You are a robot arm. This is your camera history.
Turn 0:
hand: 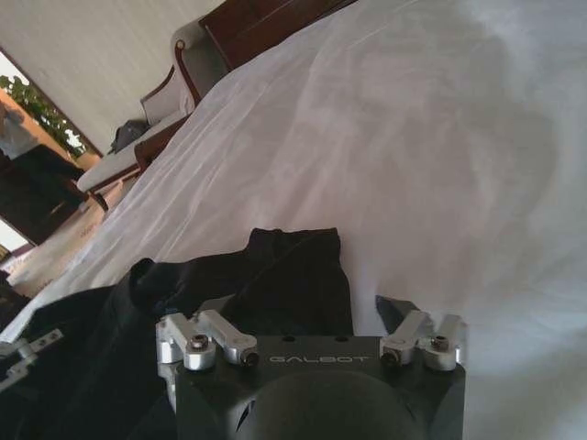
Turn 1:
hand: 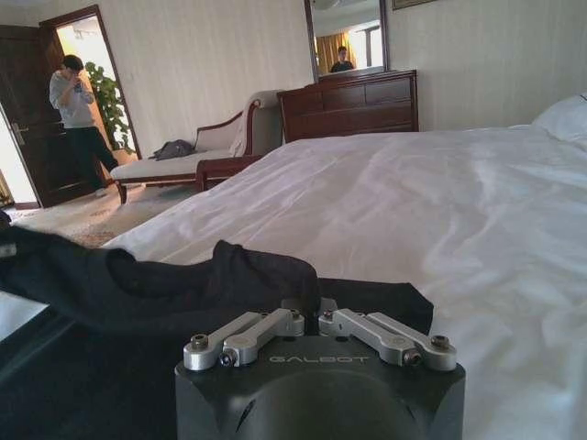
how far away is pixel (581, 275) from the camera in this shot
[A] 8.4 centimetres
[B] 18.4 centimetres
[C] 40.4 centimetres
C
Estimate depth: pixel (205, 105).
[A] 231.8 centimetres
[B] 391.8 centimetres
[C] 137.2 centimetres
B
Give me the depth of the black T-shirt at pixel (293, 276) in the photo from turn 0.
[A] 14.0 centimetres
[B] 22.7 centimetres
B
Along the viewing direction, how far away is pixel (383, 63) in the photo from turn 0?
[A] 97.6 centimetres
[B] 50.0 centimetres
B
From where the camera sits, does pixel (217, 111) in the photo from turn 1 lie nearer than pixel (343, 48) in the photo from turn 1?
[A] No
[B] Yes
A
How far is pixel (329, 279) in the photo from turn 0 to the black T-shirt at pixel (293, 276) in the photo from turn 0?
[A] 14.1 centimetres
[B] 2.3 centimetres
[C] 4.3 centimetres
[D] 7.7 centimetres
B
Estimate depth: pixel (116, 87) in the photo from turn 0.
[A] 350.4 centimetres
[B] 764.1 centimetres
A
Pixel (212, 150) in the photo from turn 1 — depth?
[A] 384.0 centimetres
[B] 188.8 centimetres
A
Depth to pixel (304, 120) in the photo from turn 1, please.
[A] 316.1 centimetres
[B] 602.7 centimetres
A
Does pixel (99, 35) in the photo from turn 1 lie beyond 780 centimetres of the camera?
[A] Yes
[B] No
B
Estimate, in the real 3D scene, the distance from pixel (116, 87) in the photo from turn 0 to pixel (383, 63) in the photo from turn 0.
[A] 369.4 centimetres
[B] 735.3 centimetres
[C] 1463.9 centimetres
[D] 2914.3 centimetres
A
